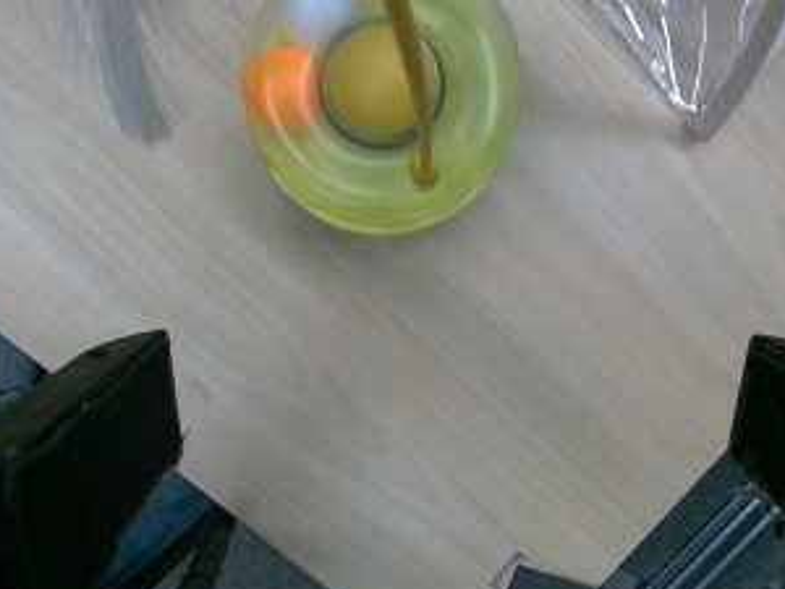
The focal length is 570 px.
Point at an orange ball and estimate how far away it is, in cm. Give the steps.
Pixel: (281, 79)
Edge pixels: (278, 49), (285, 130)
Span in pixels = √((285 - 278)² + (130 - 49)²) = 81 px
Actual span ≈ 2.4 cm
Depth = focal length × actual span / span in pixels = 570 × 2.4 / 81 = 16.9 cm
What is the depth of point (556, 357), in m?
0.244
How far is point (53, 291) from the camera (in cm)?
22.0
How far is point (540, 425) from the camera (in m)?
0.248
